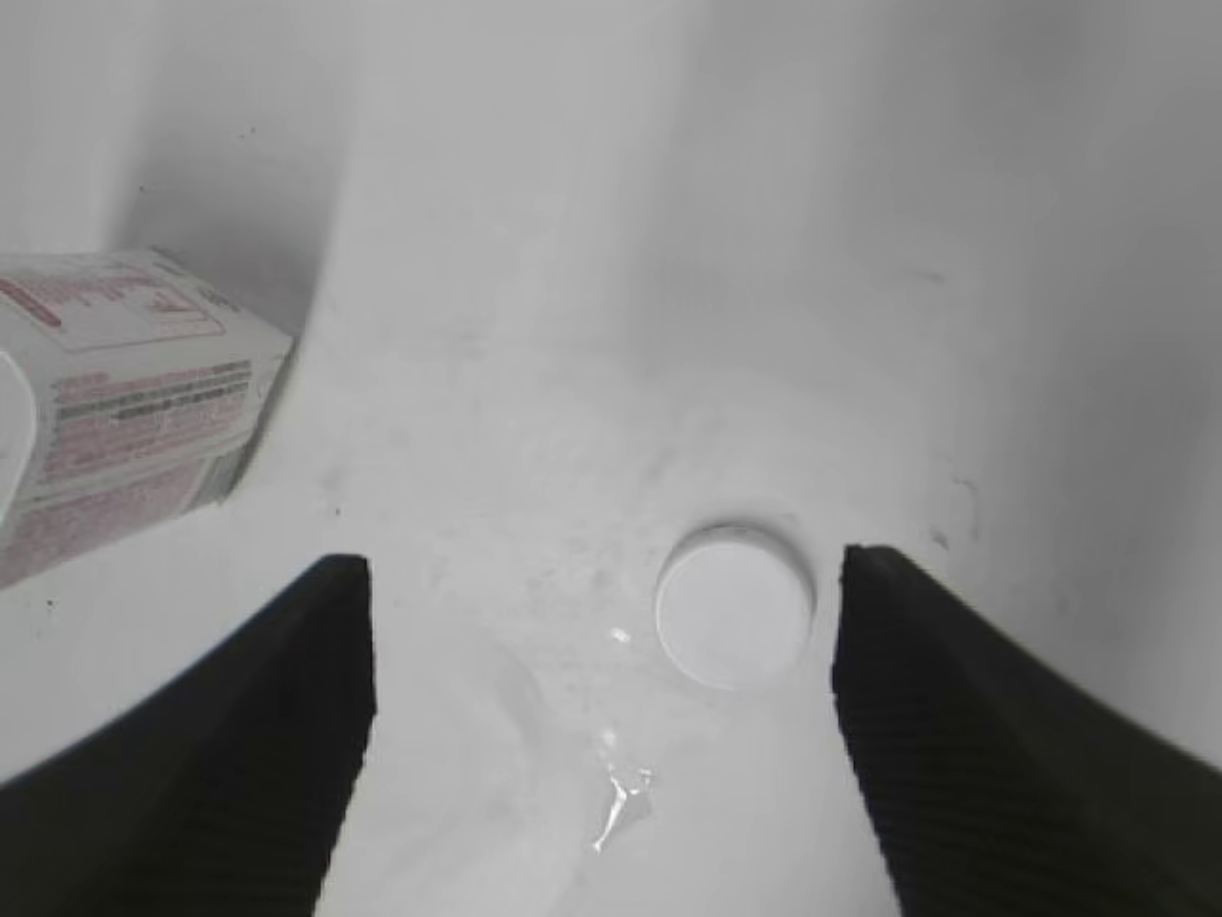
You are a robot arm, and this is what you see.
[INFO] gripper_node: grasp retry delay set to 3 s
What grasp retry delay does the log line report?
3 s
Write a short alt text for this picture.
A gripper's dark fingers above a white surface with a round white cap-like object and part of a printed carton.
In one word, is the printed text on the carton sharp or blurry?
Blurry
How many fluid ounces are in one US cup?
8 fluid ounces
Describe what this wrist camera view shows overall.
Two dark gripper fingers reach in from the bottom corners over a white, slightly scuffed surface. A round white object like a cap lies near the right finger, and a white carton with red and dark printing is partly in view at the left. A small shiny, clear-looking scrap or wet spot is near the bottom between the fingers.
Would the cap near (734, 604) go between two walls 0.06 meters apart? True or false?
True
